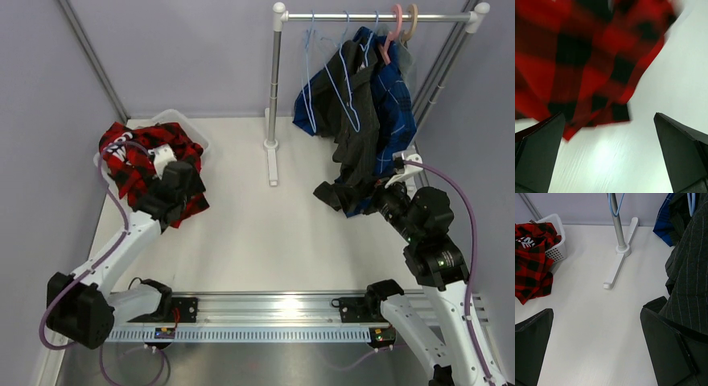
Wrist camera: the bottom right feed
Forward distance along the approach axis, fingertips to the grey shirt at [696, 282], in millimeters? Looks like 52 mm.
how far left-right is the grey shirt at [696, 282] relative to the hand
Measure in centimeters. Just about 12.5 cm to the right.
